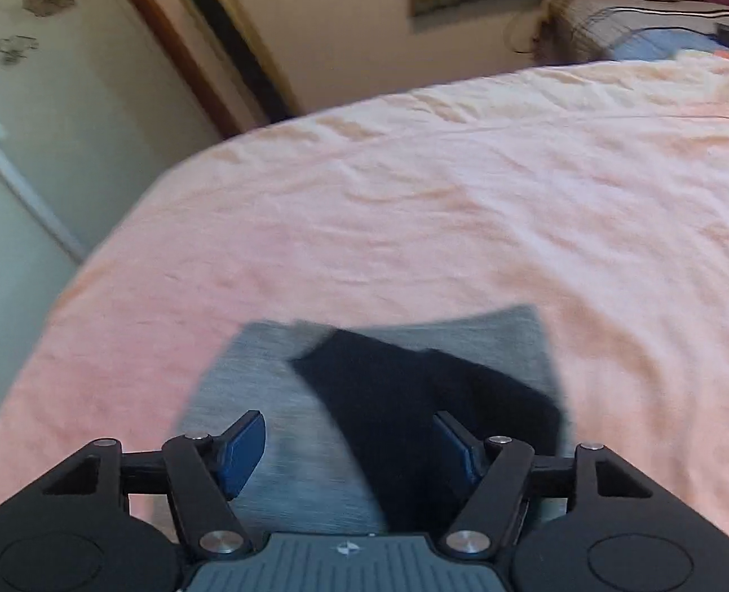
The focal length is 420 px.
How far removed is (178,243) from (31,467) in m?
0.317

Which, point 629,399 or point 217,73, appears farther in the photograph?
point 217,73

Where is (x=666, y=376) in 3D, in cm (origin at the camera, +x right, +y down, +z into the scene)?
(15.0, 3.7, 16.5)

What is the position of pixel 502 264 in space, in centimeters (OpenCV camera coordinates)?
(8.8, -2.1, 25.8)

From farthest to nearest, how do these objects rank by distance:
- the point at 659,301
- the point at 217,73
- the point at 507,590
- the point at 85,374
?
the point at 217,73
the point at 85,374
the point at 659,301
the point at 507,590

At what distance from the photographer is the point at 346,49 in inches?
43.51

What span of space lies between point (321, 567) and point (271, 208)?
1.348 feet

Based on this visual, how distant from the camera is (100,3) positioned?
0.872 m

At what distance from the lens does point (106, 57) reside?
0.928 m

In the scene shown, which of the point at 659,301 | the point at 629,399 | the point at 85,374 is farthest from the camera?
the point at 85,374

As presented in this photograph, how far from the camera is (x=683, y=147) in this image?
255 millimetres

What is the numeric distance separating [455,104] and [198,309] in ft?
1.155

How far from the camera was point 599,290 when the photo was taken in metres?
0.215

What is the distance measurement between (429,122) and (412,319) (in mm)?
266

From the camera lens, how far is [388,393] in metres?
0.196

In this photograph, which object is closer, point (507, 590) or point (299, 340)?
point (507, 590)

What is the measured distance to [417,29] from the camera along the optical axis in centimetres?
103.0

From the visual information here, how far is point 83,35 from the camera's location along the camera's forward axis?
0.838m

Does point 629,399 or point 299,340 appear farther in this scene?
point 299,340

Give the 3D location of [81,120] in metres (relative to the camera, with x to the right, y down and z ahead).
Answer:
(-0.743, -0.482, 0.860)

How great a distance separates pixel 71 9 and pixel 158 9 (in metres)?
0.320

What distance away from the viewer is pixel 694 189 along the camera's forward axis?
22.6cm

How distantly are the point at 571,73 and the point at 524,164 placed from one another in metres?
0.210
